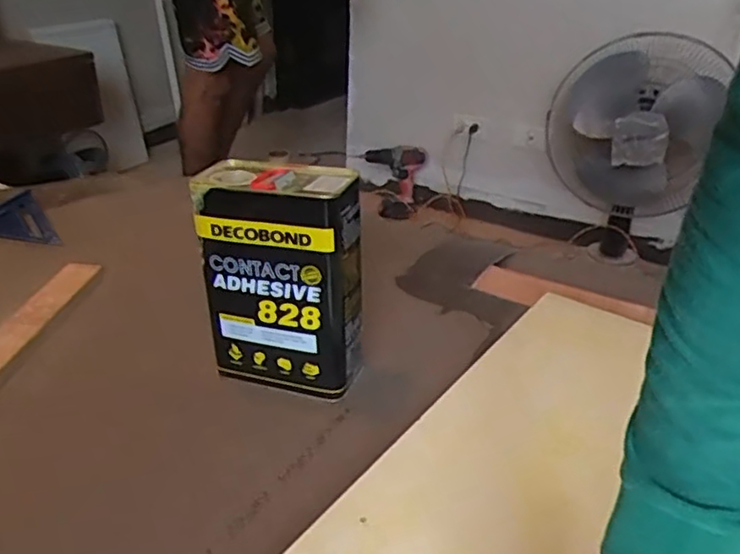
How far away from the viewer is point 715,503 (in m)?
0.329

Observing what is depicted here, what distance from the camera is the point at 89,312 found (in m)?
0.870

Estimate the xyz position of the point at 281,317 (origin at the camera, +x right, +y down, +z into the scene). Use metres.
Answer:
(-0.096, 0.043, 0.689)

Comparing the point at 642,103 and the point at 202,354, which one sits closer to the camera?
the point at 202,354

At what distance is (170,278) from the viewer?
2.959 feet

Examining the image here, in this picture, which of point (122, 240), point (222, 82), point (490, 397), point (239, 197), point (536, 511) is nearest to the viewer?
point (536, 511)

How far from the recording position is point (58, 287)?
2.966 ft

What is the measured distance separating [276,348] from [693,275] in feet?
1.544

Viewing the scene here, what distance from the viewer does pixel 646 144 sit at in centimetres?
136.4

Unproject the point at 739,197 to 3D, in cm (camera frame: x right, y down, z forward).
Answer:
(17.4, -3.8, 30.8)

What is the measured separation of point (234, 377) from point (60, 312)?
295 mm

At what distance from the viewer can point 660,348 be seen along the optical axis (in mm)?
353

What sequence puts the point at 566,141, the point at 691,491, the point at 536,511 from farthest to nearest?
the point at 566,141 > the point at 536,511 > the point at 691,491

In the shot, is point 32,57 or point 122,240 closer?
point 122,240

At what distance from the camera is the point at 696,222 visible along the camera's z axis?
0.326 meters

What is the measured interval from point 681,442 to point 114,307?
2.412 ft

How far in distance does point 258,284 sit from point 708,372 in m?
0.454

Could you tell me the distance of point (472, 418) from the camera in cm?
67.9

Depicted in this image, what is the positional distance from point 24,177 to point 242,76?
2.293 ft

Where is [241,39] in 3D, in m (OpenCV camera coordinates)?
(-0.298, -0.551, 1.483)

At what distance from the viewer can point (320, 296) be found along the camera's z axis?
66.8 cm

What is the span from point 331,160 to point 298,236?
6.107 feet

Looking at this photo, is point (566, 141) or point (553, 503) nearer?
point (553, 503)
